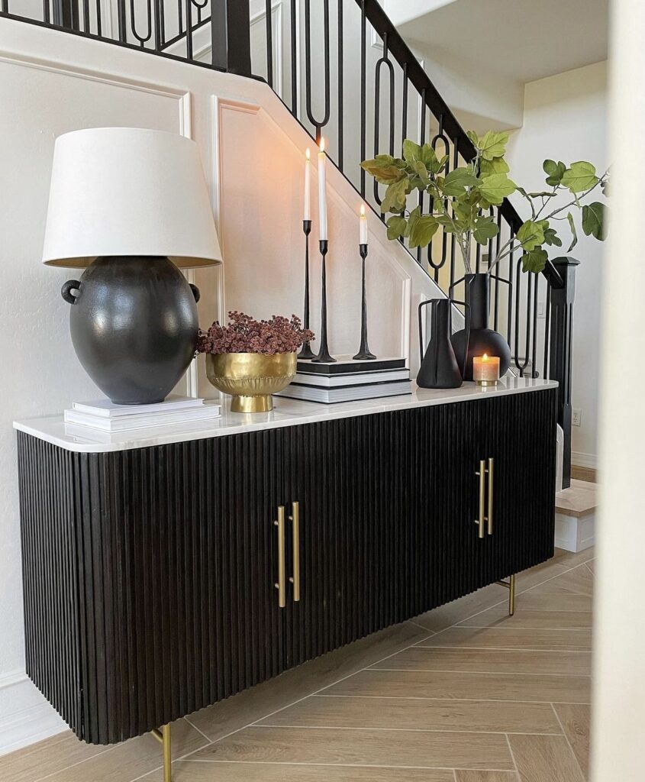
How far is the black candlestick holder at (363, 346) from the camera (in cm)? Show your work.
Endpoints: (364, 243), (363, 361)
Real span ~ 34.7 cm
Apparent span = sqrt((364 - 363)**2 + (361 - 243)**2) = 118 px
Focal length ~ 700 px
Depth = focal length * real span / apparent span = 700 * 34.7 / 118 = 205.8 cm
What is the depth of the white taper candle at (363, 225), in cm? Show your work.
Endpoints: (363, 205), (363, 244)
Real span ~ 11.7 cm
Apparent span = 244 - 205 = 39 px
Depth = focal length * real span / apparent span = 700 * 11.7 / 39 = 210.0 cm
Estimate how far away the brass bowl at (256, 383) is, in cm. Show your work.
Endpoints: (206, 373), (295, 373)
Real span ~ 21.8 cm
Apparent span = 295 - 206 = 89 px
Depth = focal length * real span / apparent span = 700 * 21.8 / 89 = 171.5 cm
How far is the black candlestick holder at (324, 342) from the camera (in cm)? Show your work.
Endpoints: (324, 239), (323, 364)
Real span ~ 35.5 cm
Apparent span = sqrt((324 - 323)**2 + (364 - 239)**2) = 125 px
Depth = focal length * real span / apparent span = 700 * 35.5 / 125 = 198.8 cm
